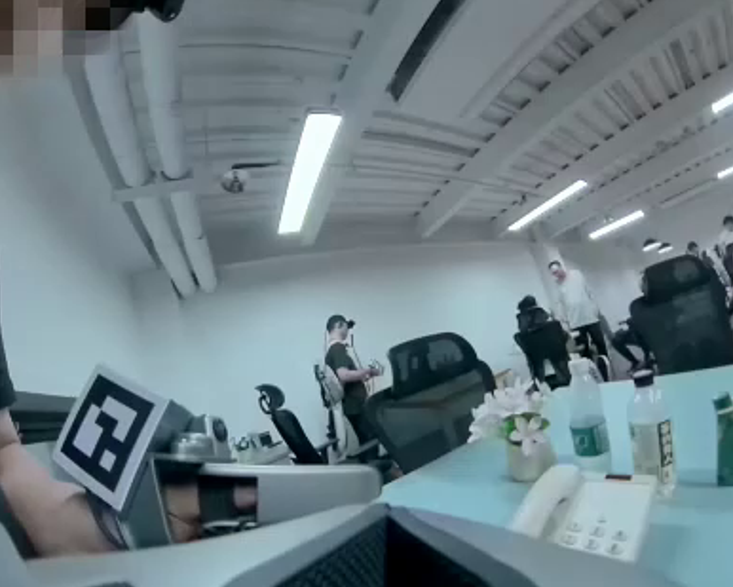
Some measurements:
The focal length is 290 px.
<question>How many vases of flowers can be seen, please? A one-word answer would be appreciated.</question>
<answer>One</answer>
<question>how far away is the point at 549,204 from the camera in this shot
A rough figure will do. Reply in plain English.</question>
<answer>That's 3.5m.</answer>
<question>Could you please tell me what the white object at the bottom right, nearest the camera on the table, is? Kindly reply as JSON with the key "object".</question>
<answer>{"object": "telephone"}</answer>
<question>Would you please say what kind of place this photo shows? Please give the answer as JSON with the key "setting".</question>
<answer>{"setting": "office"}</answer>
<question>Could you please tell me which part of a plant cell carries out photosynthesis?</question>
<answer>The chloroplast</answer>
<question>Say the depth of the point at 181,192. A rough figure will do. Reply in plain English.</question>
<answer>Roughly 1.7m from the viewpoint.</answer>
